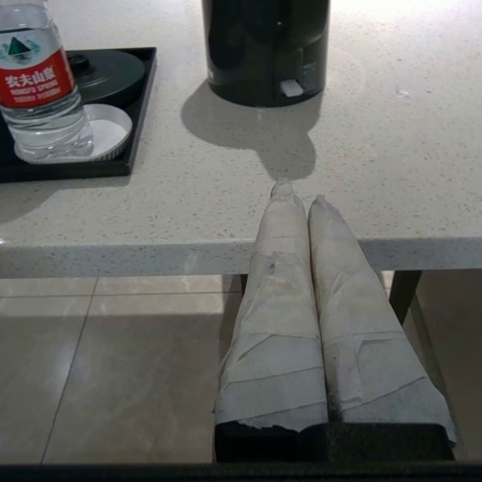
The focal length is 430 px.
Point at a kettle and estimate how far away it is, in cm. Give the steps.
Location: (267, 50)
Endpoints: (207, 53), (327, 53)
Size in pixels = 327 - 207 = 120 px
Actual size ~ 11.3 cm
Depth = focal length * actual size / size in pixels = 430 * 11.3 / 120 = 40.5 cm
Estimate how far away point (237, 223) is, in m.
0.302
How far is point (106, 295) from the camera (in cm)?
133.2
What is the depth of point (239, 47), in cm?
38.7
